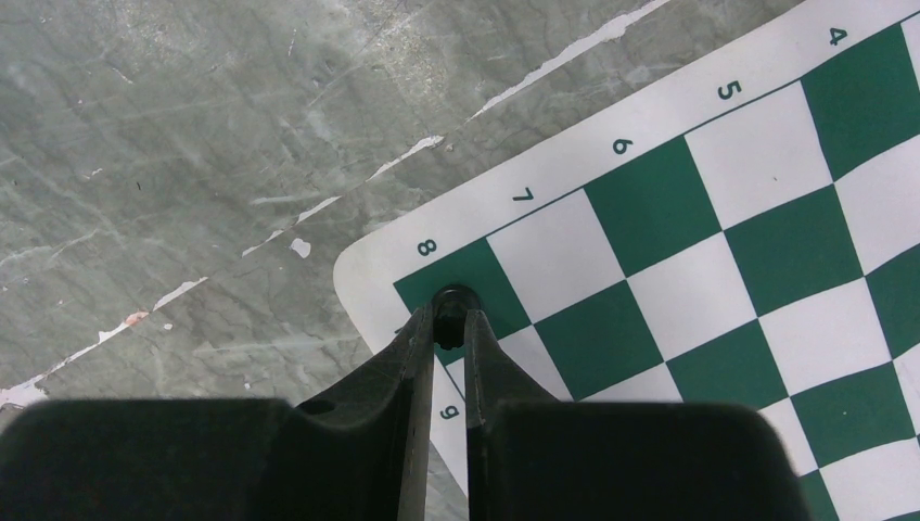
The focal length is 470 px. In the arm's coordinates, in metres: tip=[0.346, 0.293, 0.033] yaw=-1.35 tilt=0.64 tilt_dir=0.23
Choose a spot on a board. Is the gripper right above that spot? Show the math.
Board: pixel (681, 250)
Spot straight below the gripper: (453, 297)
Gap right in the image ~ 0.081 m
Gap up in the image ~ 0.017 m
Image right, in the arm's axes = (cos(yaw), sin(yaw)) = (cos(-1.35), sin(-1.35)) = (0.219, -0.976)
Image up, in the arm's axes = (-sin(yaw), cos(yaw)) = (0.976, 0.219)
Move = gap right * image right + gap up * image up = 0.081 * (0.219, -0.976) + 0.017 * (0.976, 0.219) = (0.034, -0.075) m
Target = tip + move = (0.346, 0.293) + (0.034, -0.075) = (0.380, 0.218) m
Distance to move = sqrt(0.034**2 + (-0.075)**2) = 0.082 m
Lined up (within 0.02 m)? 0.082 >= 0.02, so no
